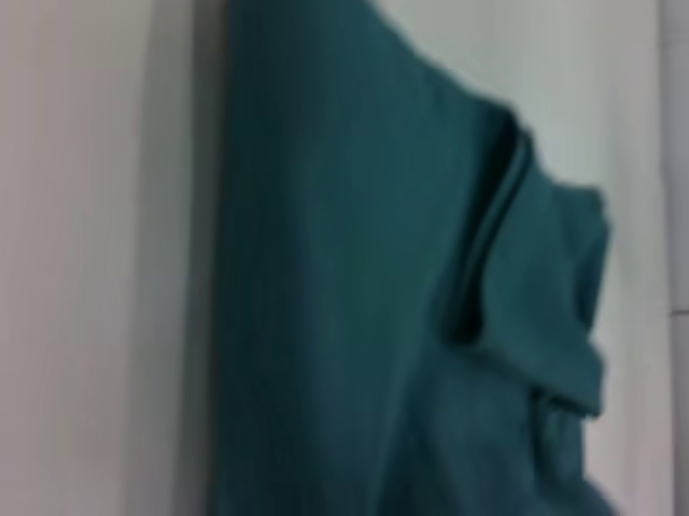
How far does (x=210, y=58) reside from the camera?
187 mm

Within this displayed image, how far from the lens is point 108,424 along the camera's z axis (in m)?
0.15

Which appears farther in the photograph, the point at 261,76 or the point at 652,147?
the point at 652,147

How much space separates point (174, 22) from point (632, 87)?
2.082 ft

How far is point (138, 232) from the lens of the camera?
0.16 m

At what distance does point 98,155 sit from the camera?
155mm

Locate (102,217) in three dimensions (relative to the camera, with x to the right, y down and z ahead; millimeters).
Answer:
(-55, -11, 155)

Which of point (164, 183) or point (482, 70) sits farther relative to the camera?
point (482, 70)

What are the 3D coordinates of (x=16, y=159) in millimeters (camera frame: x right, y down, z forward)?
(-67, -22, 139)

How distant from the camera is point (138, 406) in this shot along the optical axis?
16.1 centimetres

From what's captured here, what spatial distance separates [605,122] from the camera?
0.58 meters

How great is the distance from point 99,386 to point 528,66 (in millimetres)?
348

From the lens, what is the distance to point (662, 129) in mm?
833

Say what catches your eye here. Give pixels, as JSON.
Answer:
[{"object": "blue shirt", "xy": [345, 270]}]

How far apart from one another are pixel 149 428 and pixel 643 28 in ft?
2.59

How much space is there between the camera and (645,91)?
0.75m

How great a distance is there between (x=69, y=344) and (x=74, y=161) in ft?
0.14

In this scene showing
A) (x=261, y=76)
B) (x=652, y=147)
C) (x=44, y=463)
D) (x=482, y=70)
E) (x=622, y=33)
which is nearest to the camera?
(x=44, y=463)
